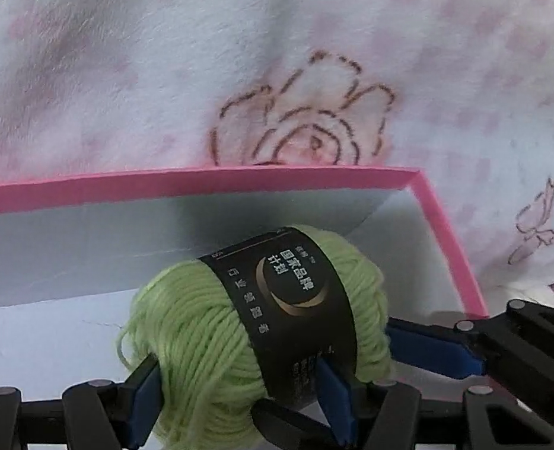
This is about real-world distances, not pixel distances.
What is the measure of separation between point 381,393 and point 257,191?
0.095m

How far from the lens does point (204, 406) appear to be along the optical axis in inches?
5.21

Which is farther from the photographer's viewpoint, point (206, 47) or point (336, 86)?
point (336, 86)

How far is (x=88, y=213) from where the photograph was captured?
0.459 feet

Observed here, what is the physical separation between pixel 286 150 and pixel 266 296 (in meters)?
0.069

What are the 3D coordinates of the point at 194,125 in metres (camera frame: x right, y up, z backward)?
(-0.030, 0.037, -0.159)

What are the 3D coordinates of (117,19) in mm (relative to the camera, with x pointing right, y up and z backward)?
(-50, 68, -126)

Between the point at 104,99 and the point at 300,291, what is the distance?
97 millimetres

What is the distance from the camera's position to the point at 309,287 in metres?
0.152

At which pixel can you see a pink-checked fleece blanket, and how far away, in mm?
[233,59], 150 mm

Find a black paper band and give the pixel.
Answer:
[293,320]

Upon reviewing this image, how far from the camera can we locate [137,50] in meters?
0.138

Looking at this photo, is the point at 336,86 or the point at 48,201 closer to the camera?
the point at 48,201

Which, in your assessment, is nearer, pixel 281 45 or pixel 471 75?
pixel 281 45

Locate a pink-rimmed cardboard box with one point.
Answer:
(127, 181)

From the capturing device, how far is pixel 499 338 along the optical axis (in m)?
0.148

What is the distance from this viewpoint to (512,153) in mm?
252

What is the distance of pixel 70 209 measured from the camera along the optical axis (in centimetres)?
13.4

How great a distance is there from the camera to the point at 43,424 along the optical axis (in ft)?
0.267

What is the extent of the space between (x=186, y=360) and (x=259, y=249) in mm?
48
